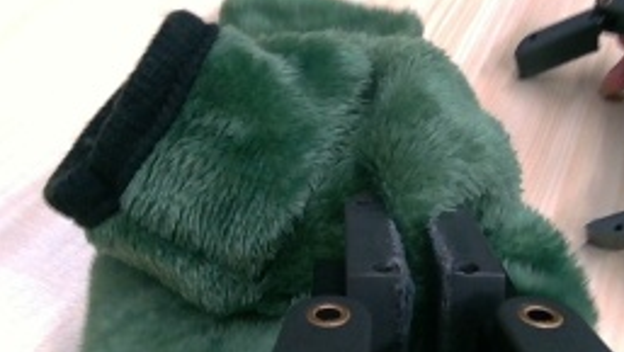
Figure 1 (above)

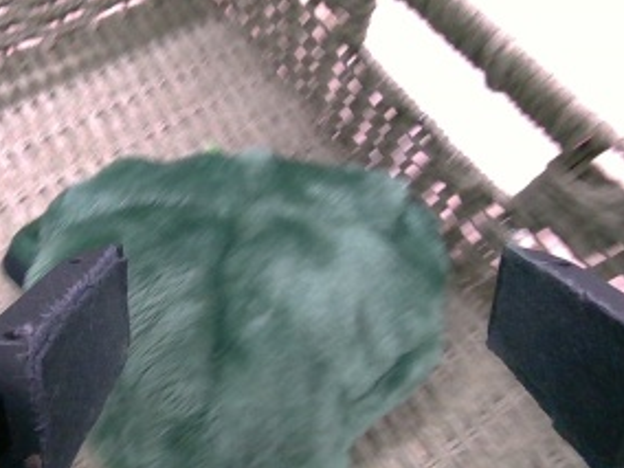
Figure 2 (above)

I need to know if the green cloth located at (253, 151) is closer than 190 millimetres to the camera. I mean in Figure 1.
Yep
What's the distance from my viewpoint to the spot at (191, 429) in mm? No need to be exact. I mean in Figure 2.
138
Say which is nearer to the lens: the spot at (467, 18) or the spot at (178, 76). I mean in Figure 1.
spot at (178, 76)
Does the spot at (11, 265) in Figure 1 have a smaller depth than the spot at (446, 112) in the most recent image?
Yep
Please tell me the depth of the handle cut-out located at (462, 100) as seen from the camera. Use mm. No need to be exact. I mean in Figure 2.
280
